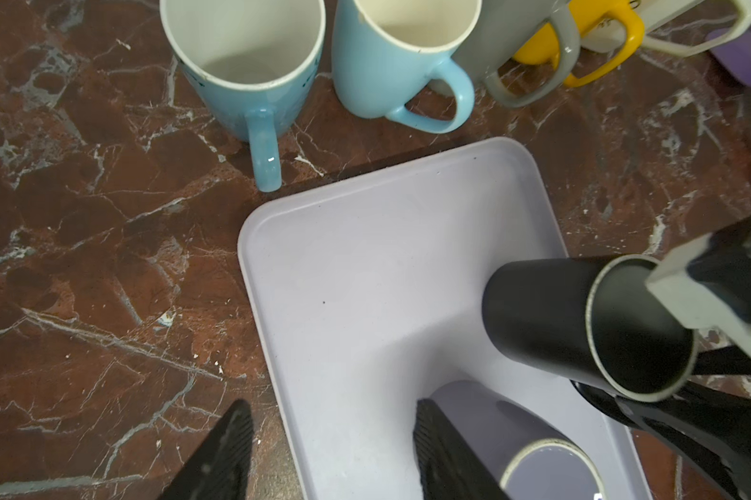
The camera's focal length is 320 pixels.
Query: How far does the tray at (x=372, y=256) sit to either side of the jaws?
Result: 3.4 centimeters to the right, roughly.
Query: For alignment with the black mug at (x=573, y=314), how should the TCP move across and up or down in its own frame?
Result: You'd move 14.7 centimeters to the right and 4.0 centimeters down.
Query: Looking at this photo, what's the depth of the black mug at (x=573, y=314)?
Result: Estimated at 19.5 centimeters.
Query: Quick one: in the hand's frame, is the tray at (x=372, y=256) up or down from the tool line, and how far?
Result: For the arm to point straight at the tray at (x=372, y=256), its up/down shift in the gripper's frame is 4.6 centimeters down.
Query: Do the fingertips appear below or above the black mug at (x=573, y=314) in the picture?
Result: The fingertips appear below the black mug at (x=573, y=314) in the picture.
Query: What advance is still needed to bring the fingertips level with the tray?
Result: Roughly 16.7 centimeters.
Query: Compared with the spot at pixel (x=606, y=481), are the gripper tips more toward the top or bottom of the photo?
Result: The gripper tips are nearer the top of the photo than the spot at pixel (x=606, y=481).
